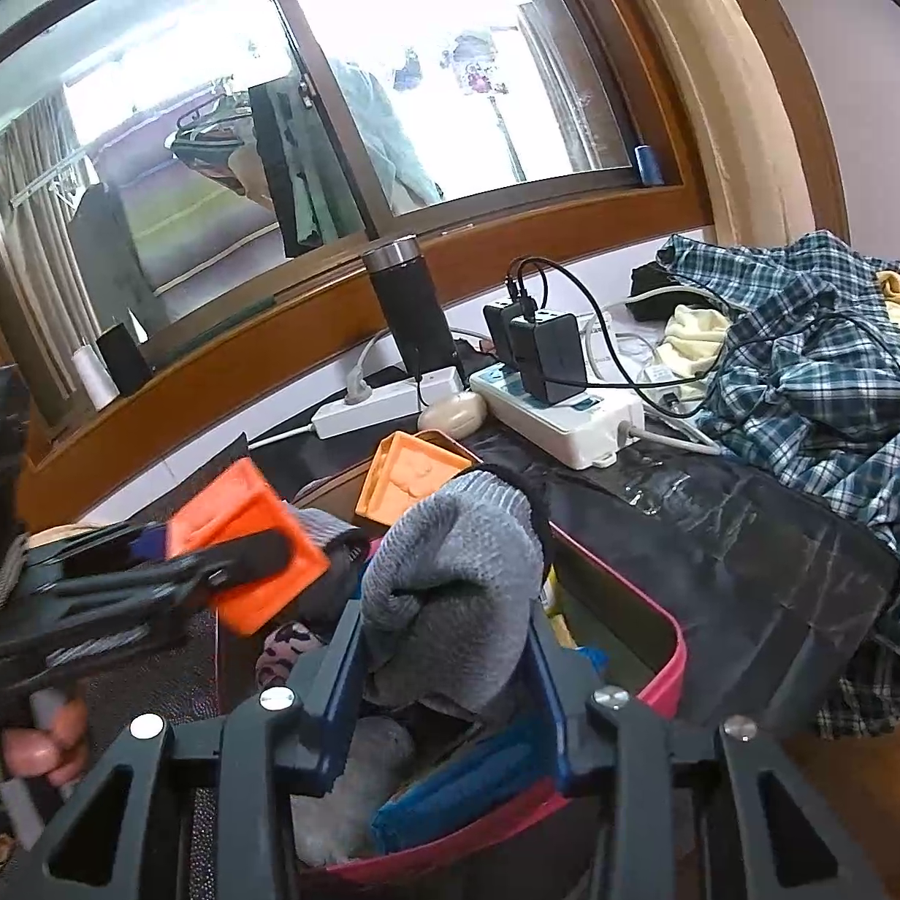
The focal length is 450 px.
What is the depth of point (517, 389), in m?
0.384
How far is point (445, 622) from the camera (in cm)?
9.5
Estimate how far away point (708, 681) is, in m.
0.161
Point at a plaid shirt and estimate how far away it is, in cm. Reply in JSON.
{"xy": [806, 386], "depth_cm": 24.6}
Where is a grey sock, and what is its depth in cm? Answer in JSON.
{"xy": [452, 578], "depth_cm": 9.2}
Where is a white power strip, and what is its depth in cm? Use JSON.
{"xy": [396, 399], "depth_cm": 50.2}
